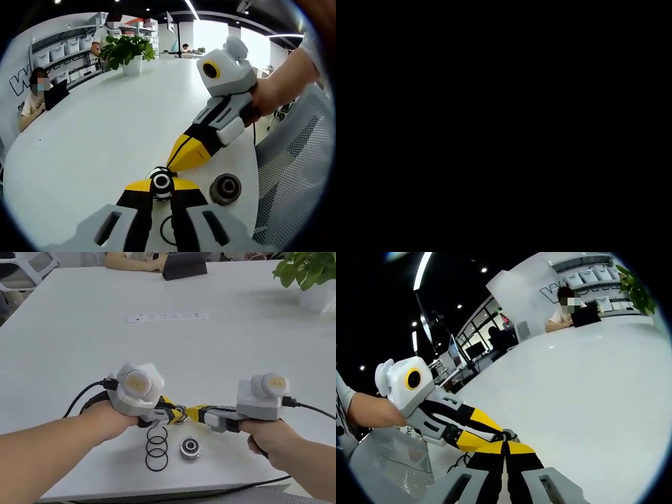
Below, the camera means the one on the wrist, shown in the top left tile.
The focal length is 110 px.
> The surface at <119, 136> or the surface at <85, 86>: which one is farther away from the camera?
The surface at <85, 86>
> Is the surface at <150, 34> more distant from the camera than 1600 millimeters?
Yes
> Estimate the camera's range to the surface at <242, 68>.
101 millimeters
> If you measured straight from the surface at <242, 68> to the surface at <150, 34> with a ruler, what would you get?
4622 millimeters
